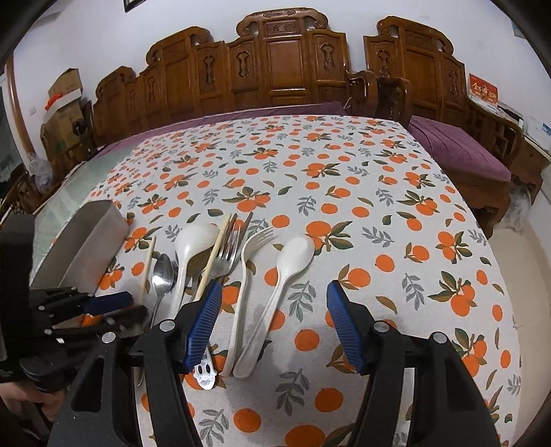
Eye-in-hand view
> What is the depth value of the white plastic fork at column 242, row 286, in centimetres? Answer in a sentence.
The depth at the white plastic fork at column 242, row 286 is 19.0 centimetres.
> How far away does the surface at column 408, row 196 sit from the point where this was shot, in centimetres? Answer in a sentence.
The camera sees the surface at column 408, row 196 at a depth of 25.5 centimetres.
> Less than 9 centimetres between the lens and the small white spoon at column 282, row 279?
No.
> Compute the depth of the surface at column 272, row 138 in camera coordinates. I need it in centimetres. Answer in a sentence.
From the viewpoint of this photo, the surface at column 272, row 138 is 42.7 centimetres away.
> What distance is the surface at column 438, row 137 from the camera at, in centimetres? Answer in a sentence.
The distance from the camera to the surface at column 438, row 137 is 59.3 centimetres.
